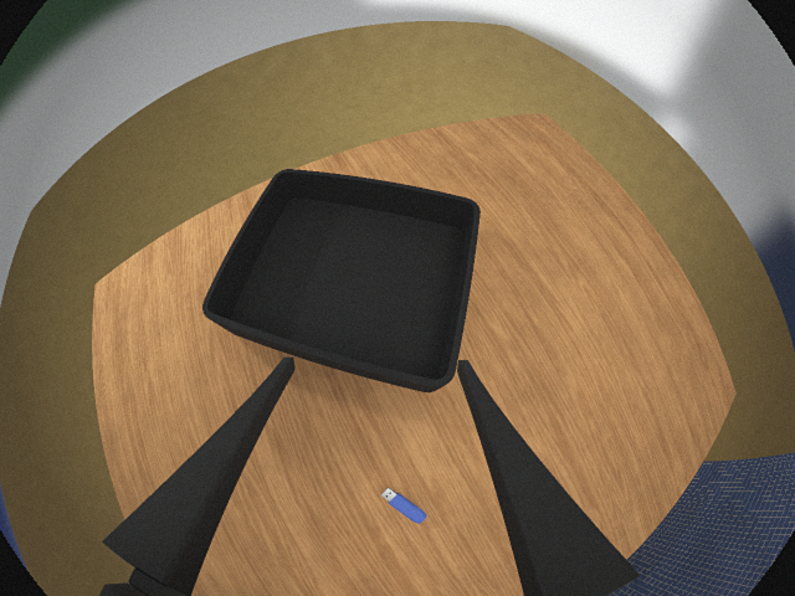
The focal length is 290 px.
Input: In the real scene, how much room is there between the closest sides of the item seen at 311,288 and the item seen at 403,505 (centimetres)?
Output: 11.2cm.
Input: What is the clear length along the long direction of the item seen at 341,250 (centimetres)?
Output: 26.6cm.
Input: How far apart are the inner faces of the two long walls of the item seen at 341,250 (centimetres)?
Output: 21.4cm.
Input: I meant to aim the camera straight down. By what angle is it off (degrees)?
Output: 23°.
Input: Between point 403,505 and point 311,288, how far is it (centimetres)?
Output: 27.1cm.
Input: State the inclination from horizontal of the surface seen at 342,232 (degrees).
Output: 0°.
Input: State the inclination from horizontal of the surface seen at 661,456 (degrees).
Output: 0°.
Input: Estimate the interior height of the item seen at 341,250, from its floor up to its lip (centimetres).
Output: 5.4cm.
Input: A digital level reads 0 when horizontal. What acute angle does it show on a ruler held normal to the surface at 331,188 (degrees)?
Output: 0°.
